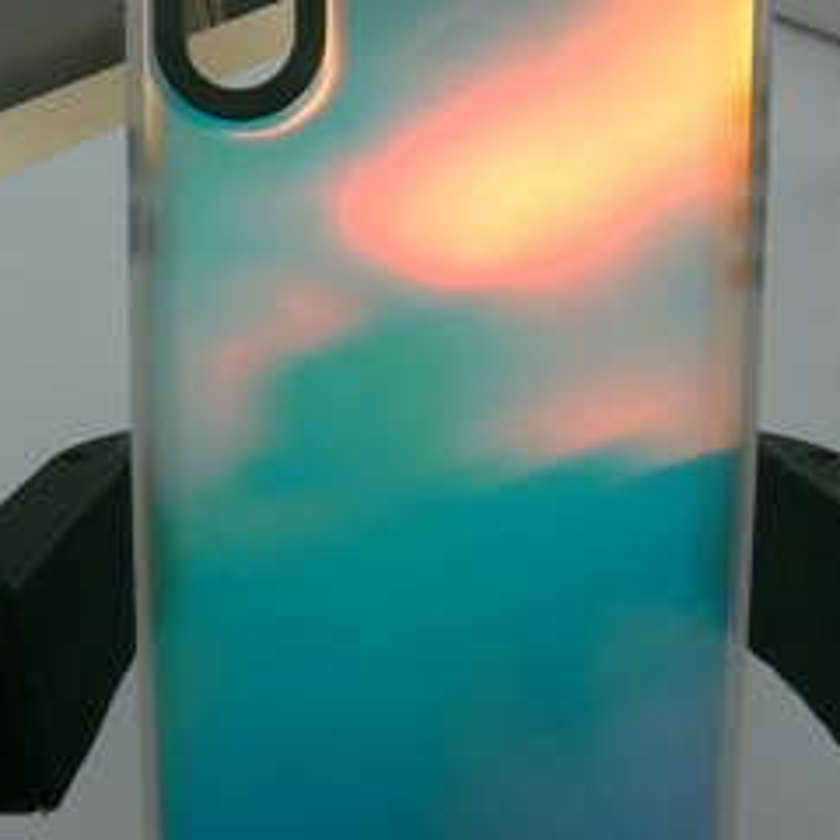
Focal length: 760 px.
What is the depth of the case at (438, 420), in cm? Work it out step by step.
Actual span ≈ 6.4 cm
Edges: (134, 420), (754, 420)
Apparent span = 754 − 134 = 620 px
Depth = focal length × actual span / apparent span = 760 × 6.4 / 620 = 7.8 cm
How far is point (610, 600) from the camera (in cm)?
8.0
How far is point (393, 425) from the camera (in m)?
0.077
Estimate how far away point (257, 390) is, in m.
0.077
